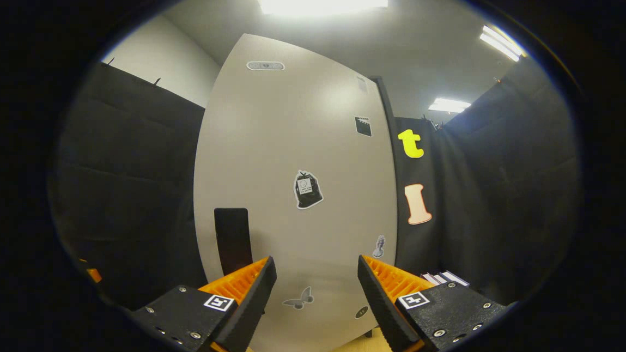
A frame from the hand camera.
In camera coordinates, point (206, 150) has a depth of 15.4 centimetres.
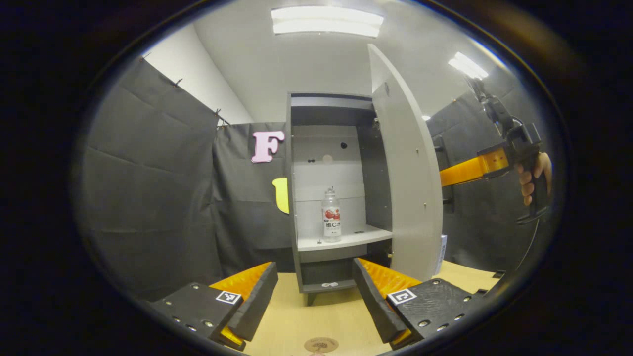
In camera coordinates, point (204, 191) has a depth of 96.9 centimetres.
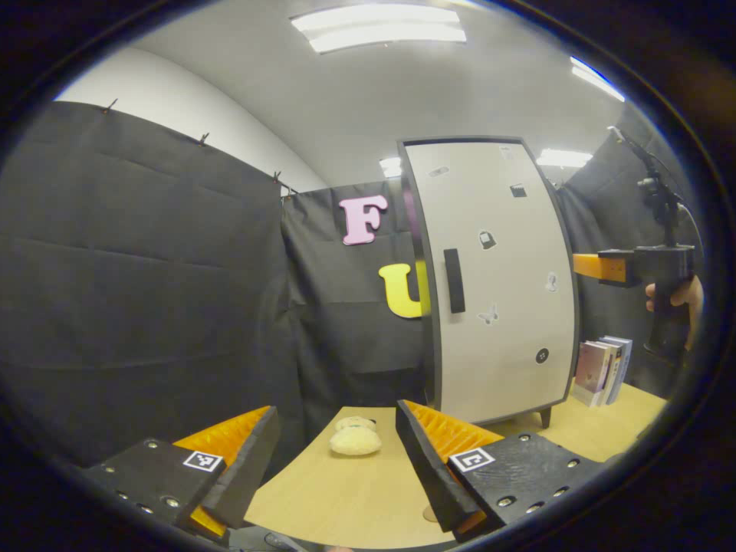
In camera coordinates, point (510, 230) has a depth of 51.5 centimetres.
